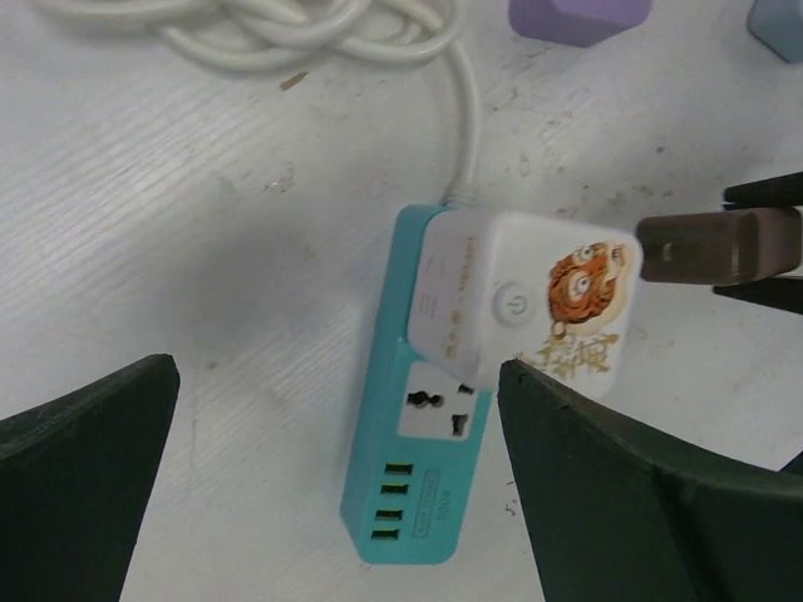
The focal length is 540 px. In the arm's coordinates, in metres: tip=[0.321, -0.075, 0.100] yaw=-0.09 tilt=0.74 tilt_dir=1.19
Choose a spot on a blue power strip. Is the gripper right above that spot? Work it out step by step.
Blue power strip: pixel (410, 469)
Spot straight below the gripper: (291, 308)
Error right in the picture ≈ 0.047 m
Error up in the picture ≈ -0.067 m
Picture right, in the arm's axes = (cos(yaw), sin(yaw)) = (cos(-0.09), sin(-0.09)) = (0.996, -0.090)
Picture up, in the arm's axes = (-sin(yaw), cos(yaw)) = (0.090, 0.996)
Move = error right · picture right + error up · picture up = 0.047 · (0.996, -0.090) + (-0.067) · (0.090, 0.996) = (0.041, -0.071) m
New position = tip + move = (0.321, -0.075) + (0.041, -0.071) = (0.362, -0.146) m
Distance to move = √(0.041² + (-0.071)²) = 0.082 m
Lined up (within 0.02 m)? 0.082 ≥ 0.02, so no
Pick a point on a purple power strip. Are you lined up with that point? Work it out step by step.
Purple power strip: pixel (574, 31)
Spot straight below the gripper: (291, 308)
Error right in the picture ≈ 0.121 m
Error up in the picture ≈ 0.119 m
Picture right, in the arm's axes = (cos(yaw), sin(yaw)) = (cos(-0.09), sin(-0.09)) = (0.996, -0.090)
Picture up, in the arm's axes = (-sin(yaw), cos(yaw)) = (0.090, 0.996)
Move = error right · picture right + error up · picture up = 0.121 · (0.996, -0.090) + 0.119 · (0.090, 0.996) = (0.131, 0.108) m
New position = tip + move = (0.321, -0.075) + (0.131, 0.108) = (0.452, 0.033) m
Distance to move = √(0.131² + 0.108²) = 0.170 m
Lined up (within 0.02 m)? 0.170 ≥ 0.02, so no
